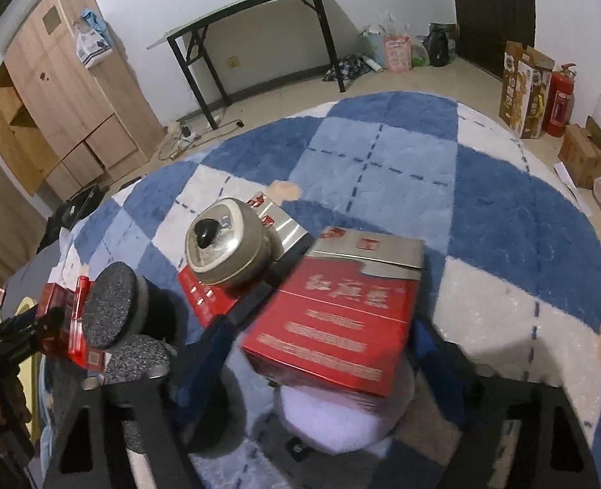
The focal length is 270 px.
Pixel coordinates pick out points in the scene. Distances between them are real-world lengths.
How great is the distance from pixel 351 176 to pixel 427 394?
0.177 metres

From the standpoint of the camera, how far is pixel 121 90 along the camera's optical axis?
1384mm

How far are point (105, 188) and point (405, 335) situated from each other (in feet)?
7.591

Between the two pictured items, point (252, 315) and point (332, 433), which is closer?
point (332, 433)

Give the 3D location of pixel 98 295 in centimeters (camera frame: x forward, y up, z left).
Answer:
(17.5, -4.2, 17.2)

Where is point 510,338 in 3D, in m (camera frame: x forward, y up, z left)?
(0.117, -0.058, -0.126)

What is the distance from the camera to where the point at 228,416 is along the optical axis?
152 millimetres

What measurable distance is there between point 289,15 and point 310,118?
168.3 cm

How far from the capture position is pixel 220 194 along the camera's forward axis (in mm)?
264

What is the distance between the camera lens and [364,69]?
1499 mm

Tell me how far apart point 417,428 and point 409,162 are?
205 mm

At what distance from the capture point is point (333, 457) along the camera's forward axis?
12.0 centimetres

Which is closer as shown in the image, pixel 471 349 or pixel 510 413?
pixel 510 413

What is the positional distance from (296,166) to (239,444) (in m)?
0.238

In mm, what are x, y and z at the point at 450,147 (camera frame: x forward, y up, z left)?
(208, 90, -138)

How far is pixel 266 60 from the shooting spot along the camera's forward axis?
1529 millimetres

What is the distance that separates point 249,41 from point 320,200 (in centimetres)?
181.7

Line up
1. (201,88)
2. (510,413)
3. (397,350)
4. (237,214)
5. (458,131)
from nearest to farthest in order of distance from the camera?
(510,413) → (397,350) → (237,214) → (458,131) → (201,88)

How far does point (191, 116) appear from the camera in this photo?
1.802 metres

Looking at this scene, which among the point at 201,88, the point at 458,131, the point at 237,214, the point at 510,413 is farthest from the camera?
the point at 201,88

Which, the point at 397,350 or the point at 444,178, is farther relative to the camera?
the point at 444,178

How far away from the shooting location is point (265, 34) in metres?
1.370

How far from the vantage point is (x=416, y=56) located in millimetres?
1446
